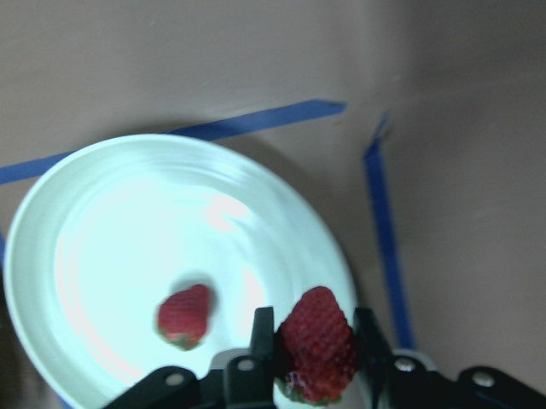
the point at (498,99) observed depth	20 centimetres
3D dist the point at (476,319) to the point at (501,246)	5 centimetres
lens-to-point at (501,246) distance	22 centimetres
